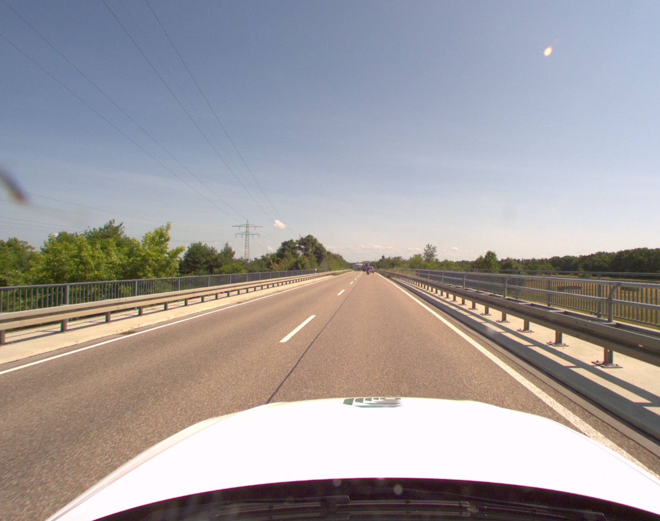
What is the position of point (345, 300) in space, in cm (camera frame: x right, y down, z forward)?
(74, 174, 1562)

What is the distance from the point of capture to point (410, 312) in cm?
1103

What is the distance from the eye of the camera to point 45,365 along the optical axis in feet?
20.4

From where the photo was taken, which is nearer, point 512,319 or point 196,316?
point 512,319

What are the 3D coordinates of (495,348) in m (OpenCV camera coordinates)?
(2.93, 1.53, 5.93)

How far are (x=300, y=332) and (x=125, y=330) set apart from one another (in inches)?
175

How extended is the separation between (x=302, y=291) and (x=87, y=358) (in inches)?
625

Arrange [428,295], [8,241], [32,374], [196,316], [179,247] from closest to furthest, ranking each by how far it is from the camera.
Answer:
1. [32,374]
2. [196,316]
3. [428,295]
4. [179,247]
5. [8,241]

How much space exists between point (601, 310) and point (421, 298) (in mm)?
7529

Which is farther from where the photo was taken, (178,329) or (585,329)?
(178,329)

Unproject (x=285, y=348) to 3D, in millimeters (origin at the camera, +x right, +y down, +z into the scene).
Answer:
(-799, 1630, 6762)

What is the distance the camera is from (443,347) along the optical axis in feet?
20.4

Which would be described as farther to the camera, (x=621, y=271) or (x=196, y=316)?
(x=196, y=316)

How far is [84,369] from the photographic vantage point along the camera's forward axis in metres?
5.80

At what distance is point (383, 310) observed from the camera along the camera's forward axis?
11.9m

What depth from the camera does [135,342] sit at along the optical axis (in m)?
7.76

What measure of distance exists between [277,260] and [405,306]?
2436 inches

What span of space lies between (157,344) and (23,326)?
7.81 ft

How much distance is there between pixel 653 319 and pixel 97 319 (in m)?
13.8

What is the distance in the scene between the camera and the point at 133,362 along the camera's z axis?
618cm

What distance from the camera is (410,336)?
731 cm

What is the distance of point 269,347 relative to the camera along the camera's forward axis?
693cm

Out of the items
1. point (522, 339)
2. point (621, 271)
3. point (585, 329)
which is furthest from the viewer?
point (621, 271)
